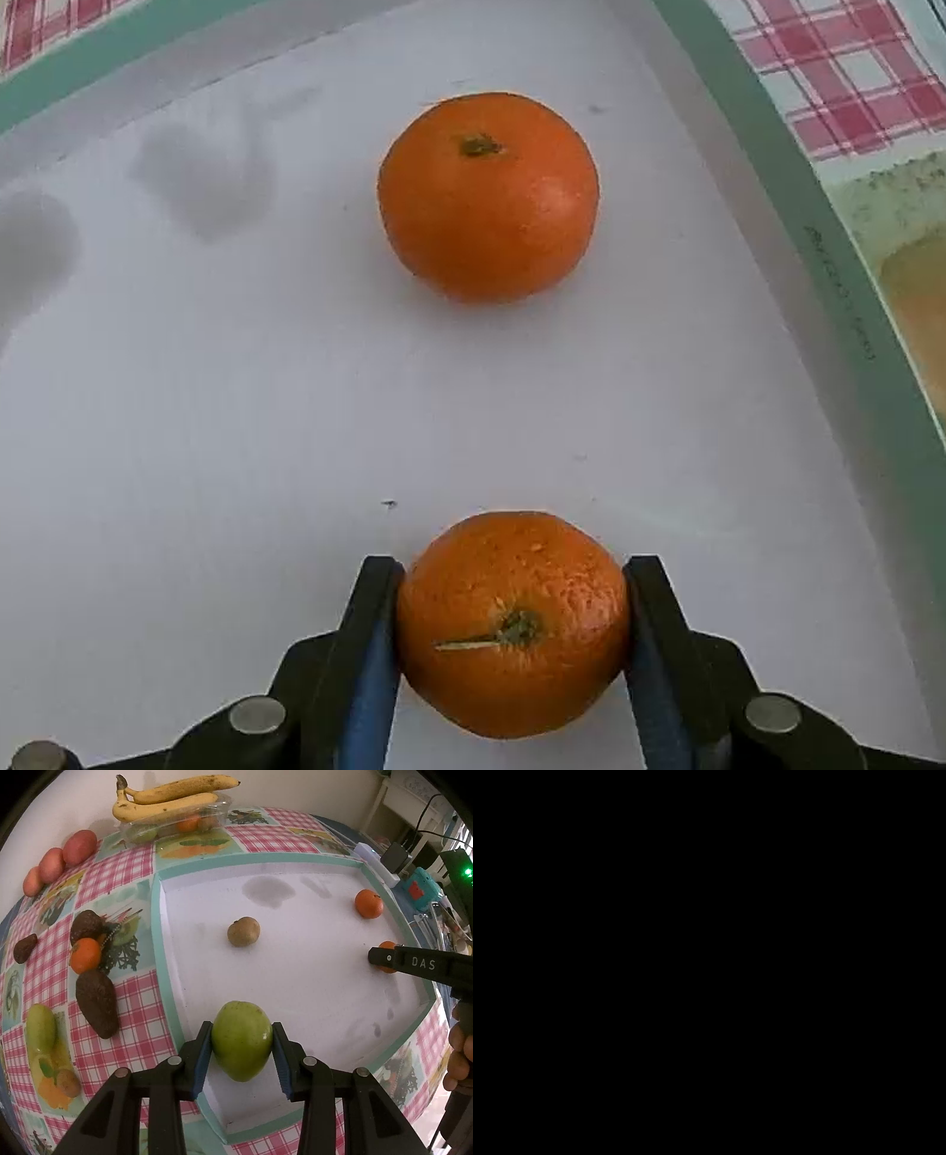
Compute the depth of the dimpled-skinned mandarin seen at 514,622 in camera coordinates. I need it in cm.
10
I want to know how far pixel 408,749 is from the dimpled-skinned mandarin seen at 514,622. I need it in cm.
5
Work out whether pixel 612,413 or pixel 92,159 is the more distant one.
pixel 92,159
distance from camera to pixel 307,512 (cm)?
14
